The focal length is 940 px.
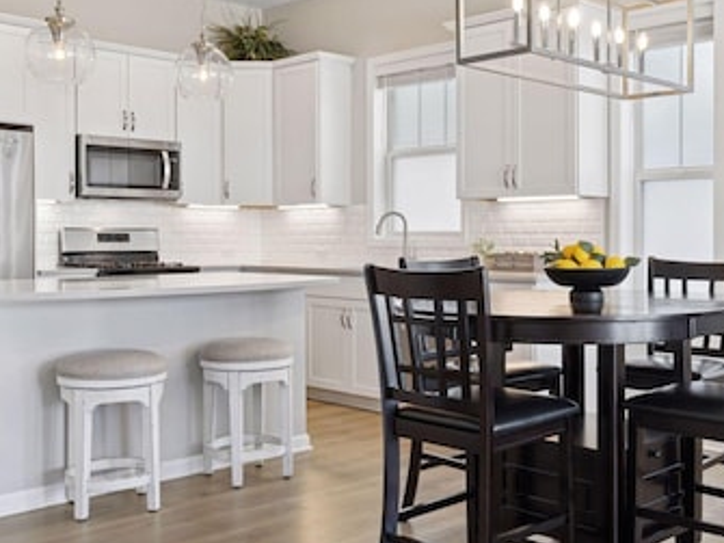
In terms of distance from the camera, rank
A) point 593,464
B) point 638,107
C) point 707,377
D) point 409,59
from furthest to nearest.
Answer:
point 409,59
point 638,107
point 707,377
point 593,464

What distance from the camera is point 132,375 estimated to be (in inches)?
152

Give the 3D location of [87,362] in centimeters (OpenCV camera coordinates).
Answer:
(-111, 36, 387)

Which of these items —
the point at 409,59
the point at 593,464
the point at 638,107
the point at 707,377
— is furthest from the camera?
the point at 409,59

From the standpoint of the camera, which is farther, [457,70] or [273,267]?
[273,267]

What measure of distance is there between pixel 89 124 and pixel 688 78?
405 centimetres

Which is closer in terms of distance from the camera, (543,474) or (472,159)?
(543,474)

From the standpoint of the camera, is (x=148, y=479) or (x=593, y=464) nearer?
(x=593, y=464)

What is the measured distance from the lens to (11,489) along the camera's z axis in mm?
3942

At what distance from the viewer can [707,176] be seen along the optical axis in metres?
4.95

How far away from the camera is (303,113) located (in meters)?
6.88

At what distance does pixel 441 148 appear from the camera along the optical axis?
20.8 feet

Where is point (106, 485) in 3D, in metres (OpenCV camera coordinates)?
(-1.04, 0.87, 3.91)

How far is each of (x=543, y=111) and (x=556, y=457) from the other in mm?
2711

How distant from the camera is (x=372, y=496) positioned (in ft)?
13.4

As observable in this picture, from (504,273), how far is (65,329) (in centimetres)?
246

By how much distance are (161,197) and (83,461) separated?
329 cm

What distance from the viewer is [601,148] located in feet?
17.4

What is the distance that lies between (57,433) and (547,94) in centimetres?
314

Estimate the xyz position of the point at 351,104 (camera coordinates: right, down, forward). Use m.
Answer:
(-0.08, -1.23, 6.92)

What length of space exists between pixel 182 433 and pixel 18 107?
2627mm

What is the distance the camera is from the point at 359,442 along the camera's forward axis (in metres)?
5.20

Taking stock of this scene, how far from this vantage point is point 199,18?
7.34 metres
